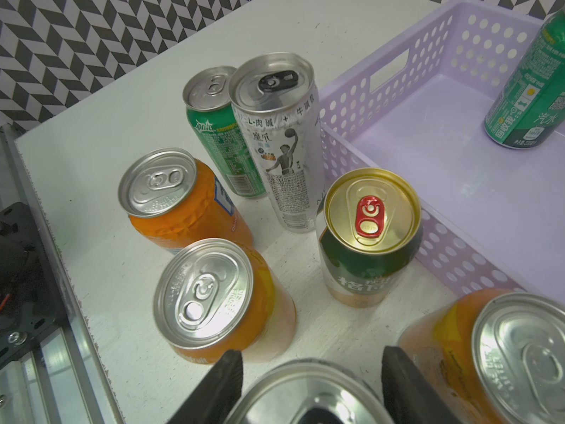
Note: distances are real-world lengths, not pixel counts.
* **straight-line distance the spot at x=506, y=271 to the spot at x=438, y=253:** 5.0 cm
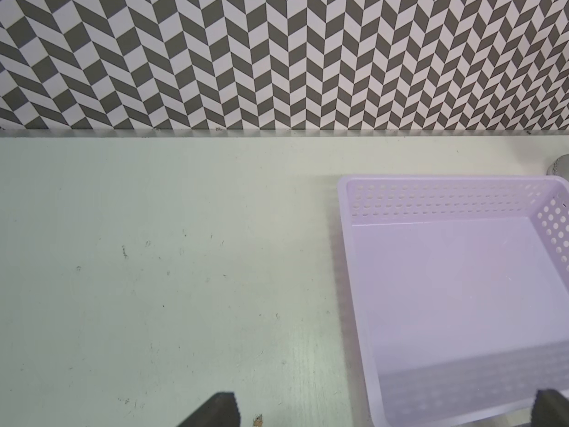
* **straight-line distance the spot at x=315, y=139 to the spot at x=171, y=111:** 21.6 cm
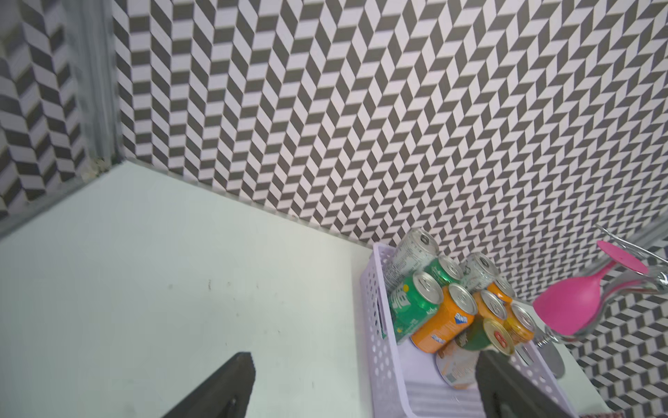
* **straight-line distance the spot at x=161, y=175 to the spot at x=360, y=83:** 39.1 cm
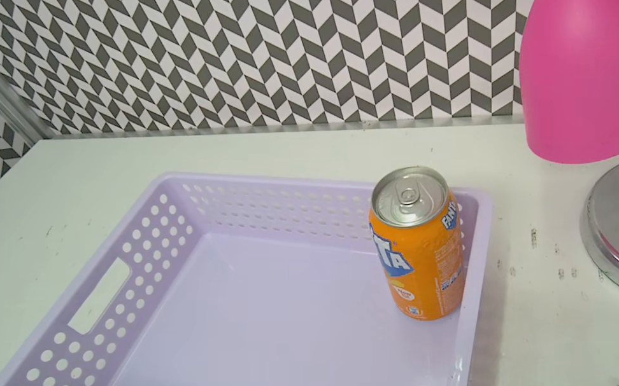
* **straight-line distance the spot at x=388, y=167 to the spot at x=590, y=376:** 27.9 cm
